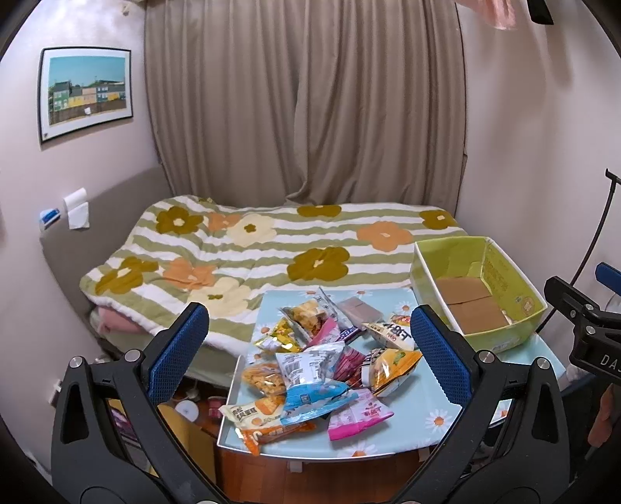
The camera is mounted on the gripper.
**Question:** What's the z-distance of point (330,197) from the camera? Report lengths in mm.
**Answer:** 1513mm.

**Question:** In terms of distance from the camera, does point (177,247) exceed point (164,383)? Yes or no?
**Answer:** Yes.

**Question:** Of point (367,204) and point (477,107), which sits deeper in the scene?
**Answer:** Point (367,204).

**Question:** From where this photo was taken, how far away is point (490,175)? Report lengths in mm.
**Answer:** 1006mm.

